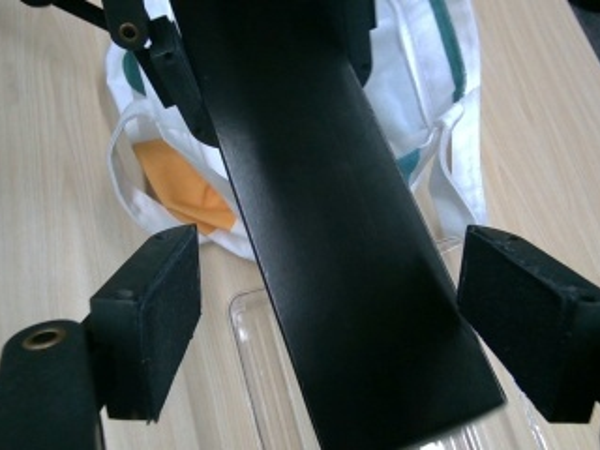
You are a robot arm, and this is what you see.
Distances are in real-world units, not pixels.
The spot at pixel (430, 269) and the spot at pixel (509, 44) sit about 429mm from each other.
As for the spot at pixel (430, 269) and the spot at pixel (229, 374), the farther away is the spot at pixel (229, 374).
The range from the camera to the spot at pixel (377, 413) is 82mm.
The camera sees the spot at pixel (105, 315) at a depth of 64mm.
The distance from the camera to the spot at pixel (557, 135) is 399mm.
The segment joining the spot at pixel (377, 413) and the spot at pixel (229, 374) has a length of 223mm.
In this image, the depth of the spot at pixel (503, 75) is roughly 409mm.
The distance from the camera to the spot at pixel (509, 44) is 423mm.
